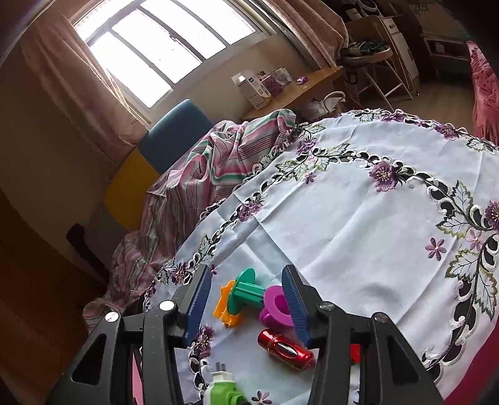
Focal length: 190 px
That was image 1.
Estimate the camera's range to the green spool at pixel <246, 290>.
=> about 24.5 centimeters
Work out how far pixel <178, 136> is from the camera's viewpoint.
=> about 86.4 centimeters
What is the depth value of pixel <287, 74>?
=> about 101.3 centimeters
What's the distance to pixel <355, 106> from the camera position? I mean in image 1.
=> about 77.3 centimeters
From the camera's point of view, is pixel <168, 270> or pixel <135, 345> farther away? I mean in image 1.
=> pixel <168, 270>
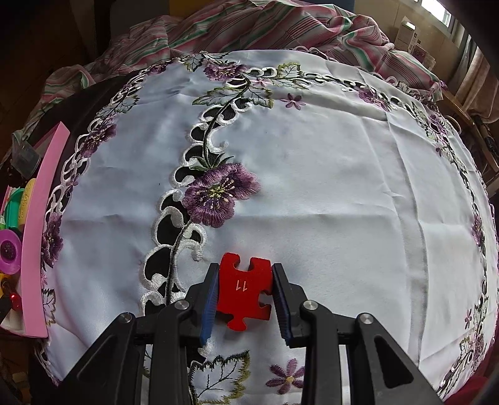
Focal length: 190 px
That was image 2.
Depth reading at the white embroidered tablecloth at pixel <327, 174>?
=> about 15.4 centimeters
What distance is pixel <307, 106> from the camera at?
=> about 19.0 centimeters
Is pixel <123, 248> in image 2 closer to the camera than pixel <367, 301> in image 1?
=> yes
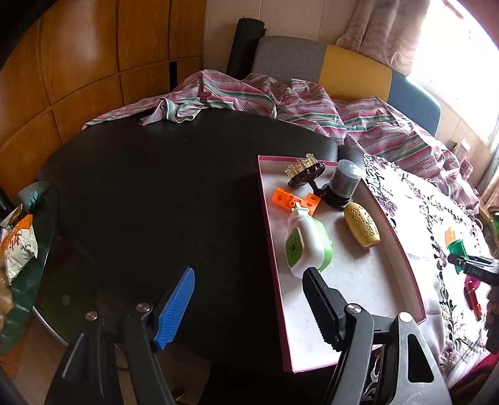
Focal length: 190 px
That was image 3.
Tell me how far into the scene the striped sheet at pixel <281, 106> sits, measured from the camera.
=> about 63.3 centimeters
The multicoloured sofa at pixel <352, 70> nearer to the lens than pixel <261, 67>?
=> yes
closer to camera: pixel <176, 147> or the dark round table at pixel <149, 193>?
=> the dark round table at pixel <149, 193>
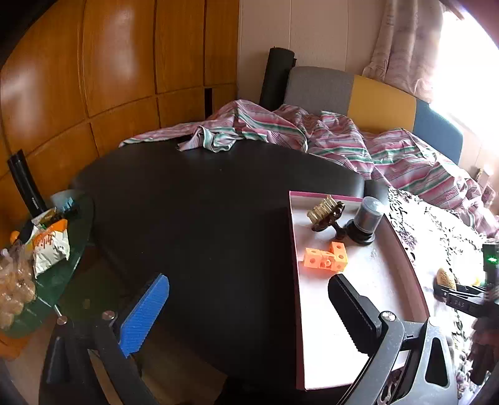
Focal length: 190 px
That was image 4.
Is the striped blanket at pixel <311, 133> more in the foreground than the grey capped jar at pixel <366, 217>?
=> no
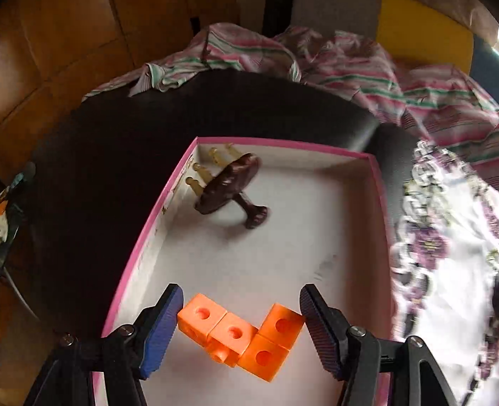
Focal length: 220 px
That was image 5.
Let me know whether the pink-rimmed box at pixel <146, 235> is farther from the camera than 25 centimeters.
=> no
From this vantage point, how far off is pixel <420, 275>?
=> about 14.7 centimeters
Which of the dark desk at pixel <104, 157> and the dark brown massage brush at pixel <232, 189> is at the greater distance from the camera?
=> the dark desk
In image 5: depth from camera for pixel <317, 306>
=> about 9.2 centimeters
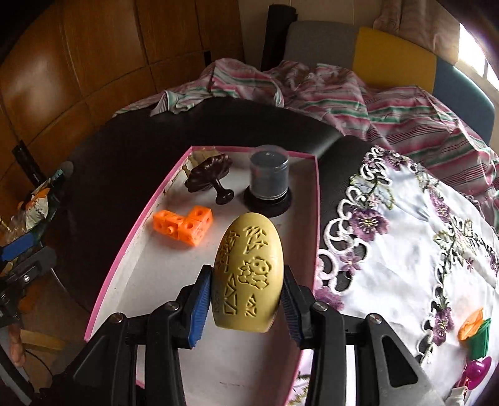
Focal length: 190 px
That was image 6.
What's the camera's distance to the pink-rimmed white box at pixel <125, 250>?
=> about 17.8 centimeters
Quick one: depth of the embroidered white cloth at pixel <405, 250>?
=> about 17.8 centimeters
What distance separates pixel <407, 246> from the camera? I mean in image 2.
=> about 12.7 centimeters
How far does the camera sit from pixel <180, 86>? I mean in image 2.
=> about 20.8 centimeters
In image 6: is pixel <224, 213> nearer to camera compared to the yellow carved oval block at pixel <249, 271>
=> no
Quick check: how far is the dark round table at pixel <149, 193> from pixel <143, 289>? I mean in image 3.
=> about 15.6 centimeters
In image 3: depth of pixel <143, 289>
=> about 18.2 centimeters
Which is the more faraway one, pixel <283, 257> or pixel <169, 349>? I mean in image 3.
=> pixel <283, 257>
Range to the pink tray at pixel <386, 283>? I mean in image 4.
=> about 21.8 centimeters
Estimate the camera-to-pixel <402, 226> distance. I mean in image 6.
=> about 19.8 centimeters
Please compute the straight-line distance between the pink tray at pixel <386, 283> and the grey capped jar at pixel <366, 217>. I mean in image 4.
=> about 10.6 centimeters
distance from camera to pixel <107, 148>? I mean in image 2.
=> about 16.8 centimeters
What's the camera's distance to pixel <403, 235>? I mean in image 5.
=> about 17.2 centimeters
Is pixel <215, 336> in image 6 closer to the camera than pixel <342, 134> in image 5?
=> yes
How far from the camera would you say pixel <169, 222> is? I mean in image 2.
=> about 13.7 centimeters
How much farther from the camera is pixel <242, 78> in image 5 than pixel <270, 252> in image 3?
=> 21.9 centimeters
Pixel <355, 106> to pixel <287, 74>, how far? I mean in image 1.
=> about 54.2 centimeters
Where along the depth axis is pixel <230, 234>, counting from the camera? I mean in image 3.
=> about 24.1 centimeters
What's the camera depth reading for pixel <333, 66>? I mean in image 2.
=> about 23.8 centimeters
